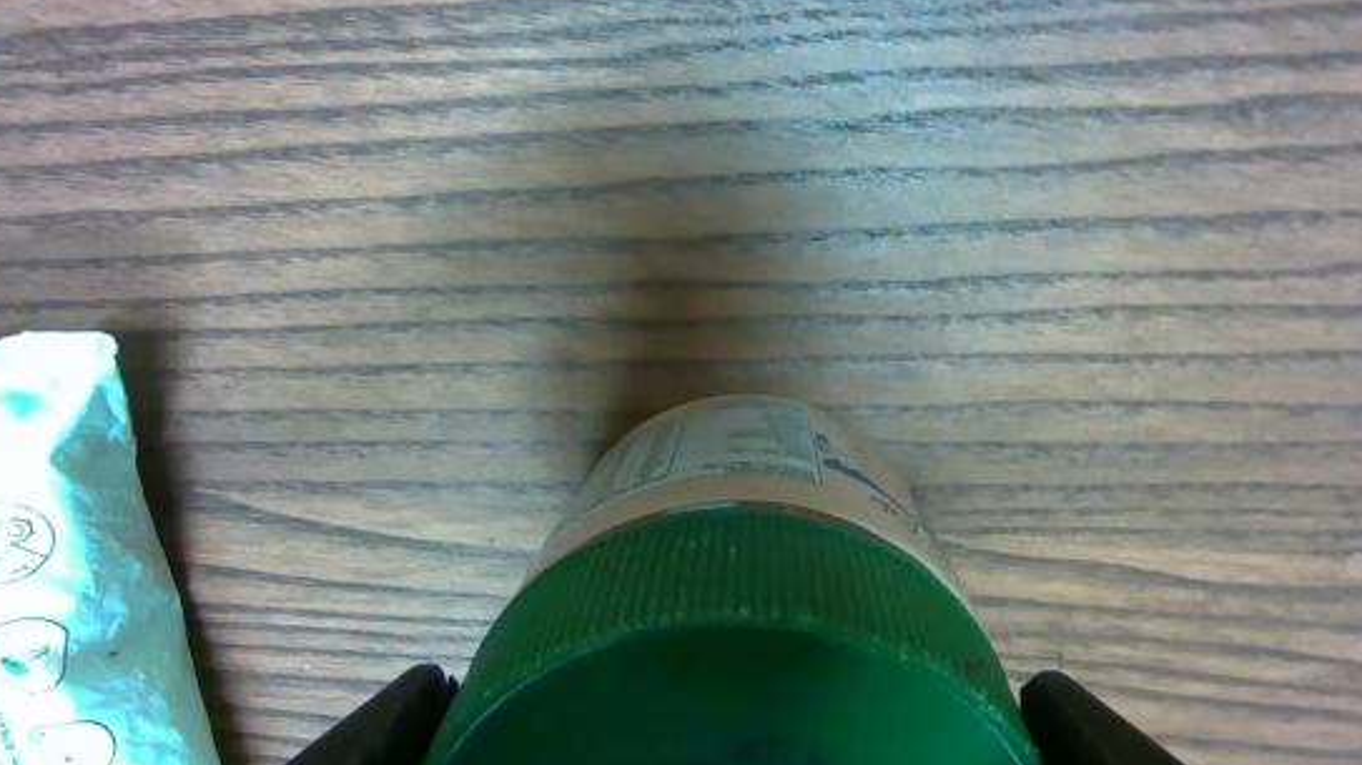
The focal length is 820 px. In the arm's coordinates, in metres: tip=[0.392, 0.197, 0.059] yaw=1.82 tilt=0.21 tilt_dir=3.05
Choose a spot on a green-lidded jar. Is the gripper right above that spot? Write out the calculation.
Green-lidded jar: at (731, 711)
Going straight down, the gripper lands at: (758, 715)
Gap right in the image ≈ -0.004 m
Gap up in the image ≈ 0.016 m
Image right, in the arm's axes = (cos(yaw), sin(yaw)) = (cos(1.82), sin(1.82)) = (-0.247, 0.969)
Image up, in the arm's axes = (-sin(yaw), cos(yaw)) = (-0.969, -0.247)
Move = gap right × image right + gap up × image up = -0.004 × (-0.247, 0.969) + 0.016 × (-0.969, -0.247) = (-0.015, -0.008) m
New position = tip + move = (0.392, 0.197) + (-0.015, -0.008) = (0.377, 0.189) m
Distance to move = √((-0.015)² + (-0.008)²) = 0.017 m
Lined up (within 0.02 m)? 0.017 < 0.02, so yes
